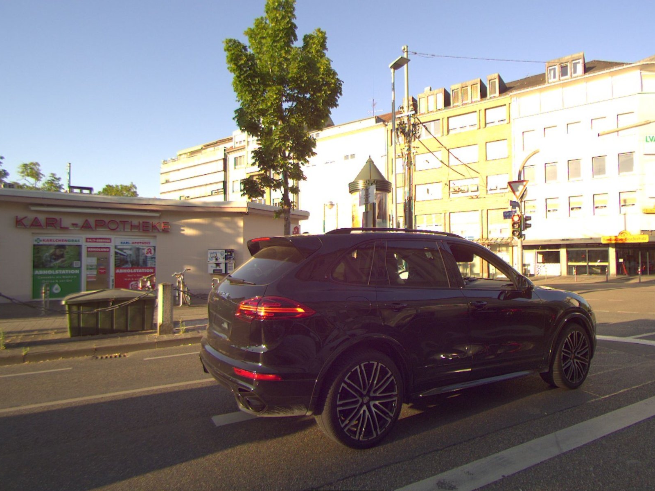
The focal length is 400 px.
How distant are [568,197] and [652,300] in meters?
24.3

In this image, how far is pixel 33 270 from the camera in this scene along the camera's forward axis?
52.1ft

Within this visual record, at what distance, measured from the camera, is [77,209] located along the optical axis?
16.6 meters

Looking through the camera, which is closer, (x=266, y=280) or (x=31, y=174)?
(x=266, y=280)

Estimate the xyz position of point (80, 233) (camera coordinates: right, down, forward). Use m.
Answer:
(-9.84, -0.48, 16.63)

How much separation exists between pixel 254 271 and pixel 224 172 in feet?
201

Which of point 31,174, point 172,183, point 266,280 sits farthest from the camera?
point 172,183

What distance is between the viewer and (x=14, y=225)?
50.9 ft

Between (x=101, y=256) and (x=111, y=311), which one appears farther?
(x=101, y=256)

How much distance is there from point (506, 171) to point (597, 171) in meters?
9.73

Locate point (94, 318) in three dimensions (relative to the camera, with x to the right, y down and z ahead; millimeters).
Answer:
(-4741, 1439, 8476)

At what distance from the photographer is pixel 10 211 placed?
608 inches

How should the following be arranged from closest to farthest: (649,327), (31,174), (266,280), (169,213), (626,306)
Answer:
(266,280) → (649,327) → (626,306) → (169,213) → (31,174)

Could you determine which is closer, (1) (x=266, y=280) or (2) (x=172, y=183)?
(1) (x=266, y=280)

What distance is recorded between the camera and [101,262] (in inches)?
665

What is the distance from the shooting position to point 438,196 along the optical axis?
41.0m

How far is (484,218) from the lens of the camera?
38.2m

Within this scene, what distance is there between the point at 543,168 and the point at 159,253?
118ft

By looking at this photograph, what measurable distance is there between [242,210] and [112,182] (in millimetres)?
74430

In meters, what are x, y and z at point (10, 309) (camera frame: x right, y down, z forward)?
(-9.38, 1.82, 12.43)

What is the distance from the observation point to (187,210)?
59.8 ft

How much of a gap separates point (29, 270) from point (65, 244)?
144cm

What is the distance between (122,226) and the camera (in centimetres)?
1726
